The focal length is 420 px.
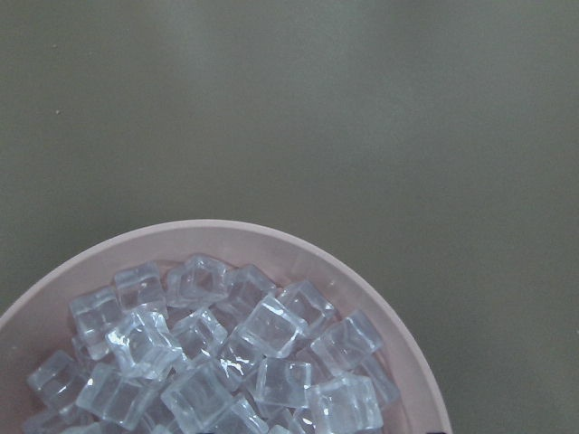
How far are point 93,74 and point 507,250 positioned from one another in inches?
12.85

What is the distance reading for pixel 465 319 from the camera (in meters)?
0.28

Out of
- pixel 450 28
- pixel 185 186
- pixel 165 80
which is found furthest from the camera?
pixel 450 28

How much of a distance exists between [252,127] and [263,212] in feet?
0.22

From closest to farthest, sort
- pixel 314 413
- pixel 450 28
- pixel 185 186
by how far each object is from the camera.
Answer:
pixel 314 413, pixel 185 186, pixel 450 28

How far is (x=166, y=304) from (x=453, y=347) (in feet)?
0.60

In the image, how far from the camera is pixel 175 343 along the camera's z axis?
198 millimetres

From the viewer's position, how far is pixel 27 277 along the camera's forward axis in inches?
10.73

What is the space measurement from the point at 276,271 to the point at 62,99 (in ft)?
0.71

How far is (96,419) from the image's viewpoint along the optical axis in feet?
0.64

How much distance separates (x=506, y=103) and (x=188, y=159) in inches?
9.61

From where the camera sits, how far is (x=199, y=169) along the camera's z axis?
29.8cm

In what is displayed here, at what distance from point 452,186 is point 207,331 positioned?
20.0 cm

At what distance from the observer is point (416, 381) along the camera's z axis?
0.18 m

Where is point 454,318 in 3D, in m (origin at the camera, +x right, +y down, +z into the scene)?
(0.108, 0.065, 0.277)

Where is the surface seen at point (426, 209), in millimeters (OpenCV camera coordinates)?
(96, -7, 297)

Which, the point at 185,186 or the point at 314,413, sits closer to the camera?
the point at 314,413

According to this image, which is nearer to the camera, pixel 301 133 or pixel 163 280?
pixel 163 280

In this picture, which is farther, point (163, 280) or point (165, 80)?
point (165, 80)

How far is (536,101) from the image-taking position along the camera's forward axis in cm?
32.5

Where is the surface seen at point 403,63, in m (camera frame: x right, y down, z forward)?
(0.089, -0.122, 0.330)

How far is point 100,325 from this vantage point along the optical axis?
0.644ft

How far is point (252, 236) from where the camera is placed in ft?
0.62
